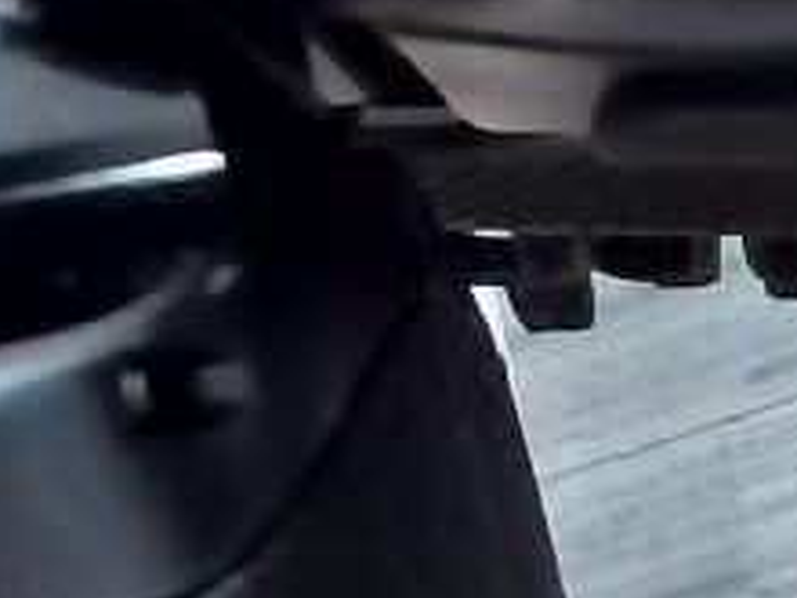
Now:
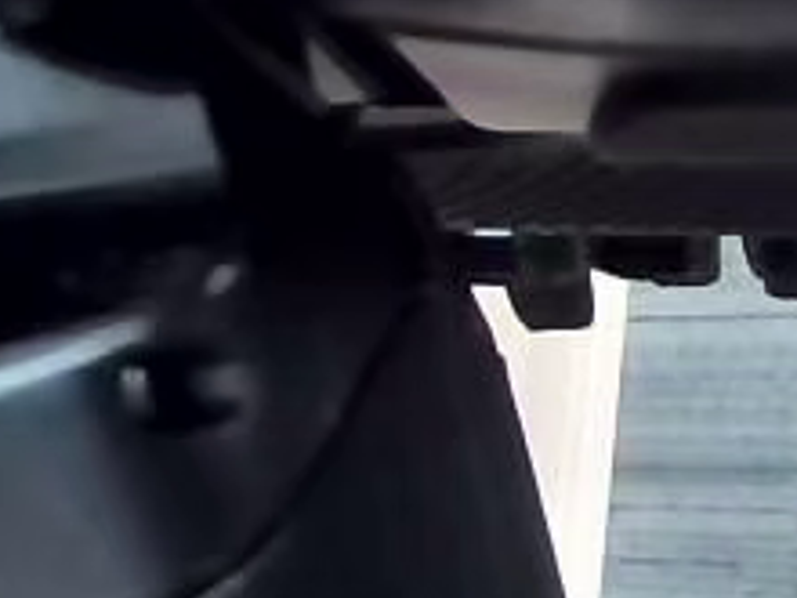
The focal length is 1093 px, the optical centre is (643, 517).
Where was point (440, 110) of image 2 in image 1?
on the gripper
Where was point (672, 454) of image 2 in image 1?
out of view
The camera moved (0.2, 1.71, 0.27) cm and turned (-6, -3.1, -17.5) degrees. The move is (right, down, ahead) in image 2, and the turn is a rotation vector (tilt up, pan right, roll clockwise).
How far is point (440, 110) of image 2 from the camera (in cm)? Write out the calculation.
Same point in image 1: it moves with the camera, so can't triangulate
Depth: about 6.5 cm
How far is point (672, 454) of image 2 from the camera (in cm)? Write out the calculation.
Same point in image 1: out of view, so can't triangulate
Depth: about 63.0 cm
